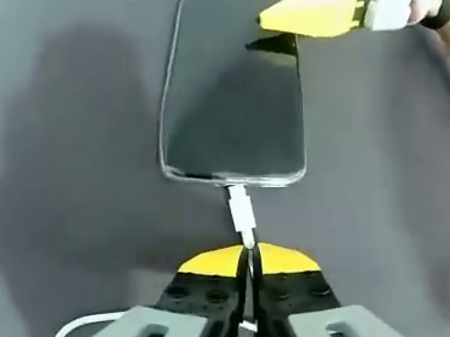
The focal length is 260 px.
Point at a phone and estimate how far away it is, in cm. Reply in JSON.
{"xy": [232, 82], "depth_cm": 14.4}
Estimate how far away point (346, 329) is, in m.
0.049
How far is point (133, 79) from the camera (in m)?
0.136
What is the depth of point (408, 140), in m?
0.172
